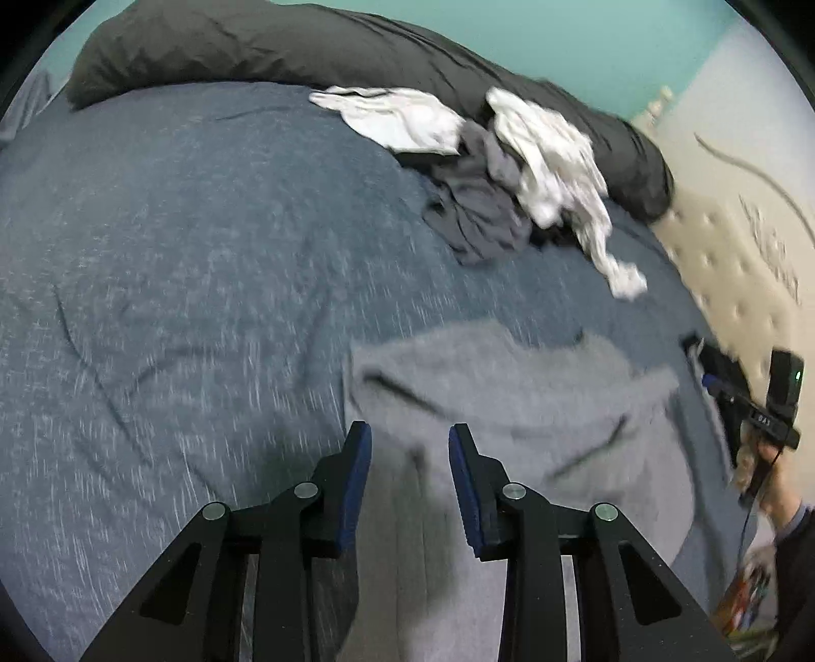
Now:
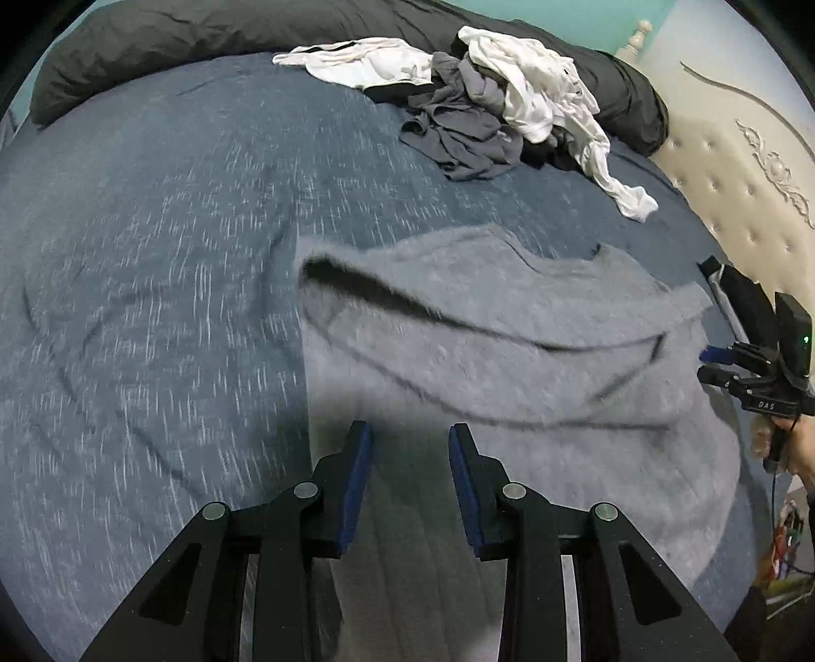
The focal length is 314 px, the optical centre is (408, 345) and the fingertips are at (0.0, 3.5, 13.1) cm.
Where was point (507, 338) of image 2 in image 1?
[490, 426]
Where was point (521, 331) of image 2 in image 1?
[504, 419]
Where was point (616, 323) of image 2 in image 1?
[584, 408]
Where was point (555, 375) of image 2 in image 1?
[523, 458]
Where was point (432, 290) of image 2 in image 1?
[439, 385]
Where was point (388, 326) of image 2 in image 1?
[408, 415]
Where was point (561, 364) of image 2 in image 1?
[529, 449]
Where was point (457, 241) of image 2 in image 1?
[461, 338]
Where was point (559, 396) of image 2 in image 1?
[525, 475]
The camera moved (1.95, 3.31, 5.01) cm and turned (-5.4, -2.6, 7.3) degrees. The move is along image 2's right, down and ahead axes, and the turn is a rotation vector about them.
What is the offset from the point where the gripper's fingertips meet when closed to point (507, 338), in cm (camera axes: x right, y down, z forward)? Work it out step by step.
Match in image 1: (490, 426)
Lens distortion: too large to triangulate
Depth ≈ 16.6 cm
Right of the camera ≈ 5.4 cm
Down from the camera ≈ -0.4 cm
From the fingertips = (right, down, depth) - fingertips = (5.4, -0.4, 16.6) - (0.0, 3.5, 13.1) = (5.4, -3.9, 3.5) cm
Between the fingers? no
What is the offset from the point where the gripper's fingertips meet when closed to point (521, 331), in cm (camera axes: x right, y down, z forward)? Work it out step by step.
Match in image 1: (504, 419)
Lens distortion: too large to triangulate
Depth ≈ 17.0 cm
Right of the camera ≈ 6.4 cm
Down from the camera ≈ -0.8 cm
From the fingertips = (right, down, depth) - fingertips = (6.4, -0.8, 17.0) - (0.0, 3.5, 13.1) = (6.4, -4.3, 3.9) cm
Between the fingers? no
